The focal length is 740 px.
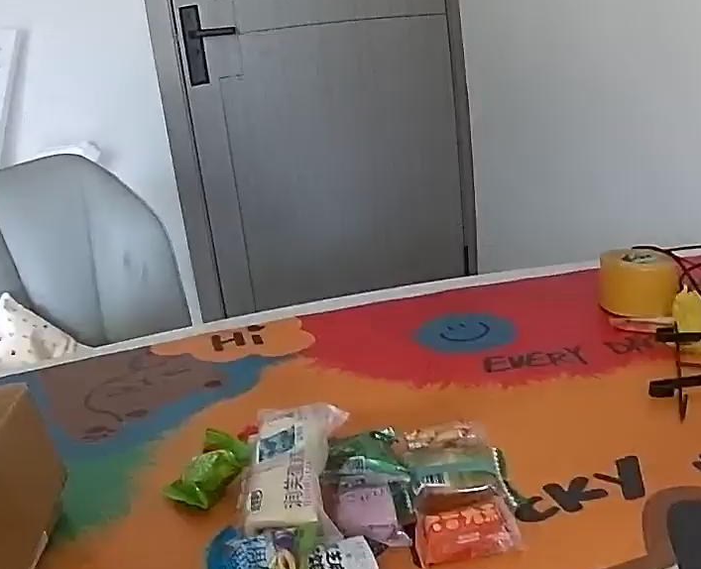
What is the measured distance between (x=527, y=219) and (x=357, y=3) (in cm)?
79.1

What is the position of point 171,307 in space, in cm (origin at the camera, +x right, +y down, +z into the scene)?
(-28.7, 3.3, 116.9)

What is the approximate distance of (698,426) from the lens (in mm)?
506

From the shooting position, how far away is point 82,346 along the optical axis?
3.625ft

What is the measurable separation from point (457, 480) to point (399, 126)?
186.6cm

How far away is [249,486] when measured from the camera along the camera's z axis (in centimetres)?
42.4

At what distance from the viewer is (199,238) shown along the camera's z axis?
2.175m

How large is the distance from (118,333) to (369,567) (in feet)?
2.922

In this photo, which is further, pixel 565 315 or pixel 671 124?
pixel 671 124

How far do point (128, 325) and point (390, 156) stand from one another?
1.255 meters

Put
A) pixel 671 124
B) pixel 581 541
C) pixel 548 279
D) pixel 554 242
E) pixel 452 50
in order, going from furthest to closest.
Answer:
pixel 452 50 > pixel 554 242 > pixel 671 124 > pixel 548 279 > pixel 581 541

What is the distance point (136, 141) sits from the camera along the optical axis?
2.043m

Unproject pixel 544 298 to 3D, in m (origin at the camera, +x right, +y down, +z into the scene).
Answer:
(0.200, 0.010, 0.750)

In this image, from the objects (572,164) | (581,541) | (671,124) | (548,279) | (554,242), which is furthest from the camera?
(554,242)

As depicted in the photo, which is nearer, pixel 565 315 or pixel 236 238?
pixel 565 315

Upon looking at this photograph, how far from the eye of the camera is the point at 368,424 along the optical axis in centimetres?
55.6

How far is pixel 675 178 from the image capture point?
122.3cm

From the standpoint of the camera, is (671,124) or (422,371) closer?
(422,371)

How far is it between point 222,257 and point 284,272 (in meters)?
0.194

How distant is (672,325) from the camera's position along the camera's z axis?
0.629 m

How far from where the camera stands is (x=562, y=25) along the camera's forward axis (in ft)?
4.987

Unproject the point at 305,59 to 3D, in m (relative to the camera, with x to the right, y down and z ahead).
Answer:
(-0.119, -0.656, 2.084)

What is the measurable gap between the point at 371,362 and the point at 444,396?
3.51 inches
